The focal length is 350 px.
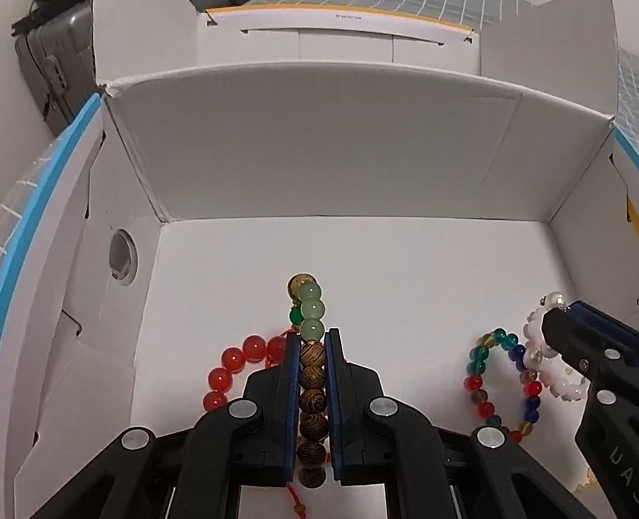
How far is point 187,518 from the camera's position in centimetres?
4.4

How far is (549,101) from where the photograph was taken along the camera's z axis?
16.2 centimetres

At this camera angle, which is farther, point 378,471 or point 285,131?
point 285,131

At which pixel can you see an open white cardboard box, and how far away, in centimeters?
(341, 162), 20.8 centimeters

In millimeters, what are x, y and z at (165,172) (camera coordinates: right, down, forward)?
(-99, -56, 202)

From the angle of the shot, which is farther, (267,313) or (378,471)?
(267,313)

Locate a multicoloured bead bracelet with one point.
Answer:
(487, 387)

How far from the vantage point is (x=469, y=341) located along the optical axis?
0.668ft

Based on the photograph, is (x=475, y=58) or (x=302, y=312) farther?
(x=475, y=58)

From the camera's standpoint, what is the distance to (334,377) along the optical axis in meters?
0.094

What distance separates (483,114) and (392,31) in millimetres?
244

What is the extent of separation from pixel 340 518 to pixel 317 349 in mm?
115

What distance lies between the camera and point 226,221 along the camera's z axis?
245 mm

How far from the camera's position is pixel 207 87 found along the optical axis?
157mm

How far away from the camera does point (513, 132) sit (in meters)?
0.185

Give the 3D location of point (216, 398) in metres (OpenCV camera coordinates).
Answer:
(-0.055, 0.075, 0.170)

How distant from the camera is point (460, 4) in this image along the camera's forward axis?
0.666 m

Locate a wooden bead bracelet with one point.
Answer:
(313, 398)

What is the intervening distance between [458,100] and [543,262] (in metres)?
0.156

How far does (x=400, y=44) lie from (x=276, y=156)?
0.270 metres
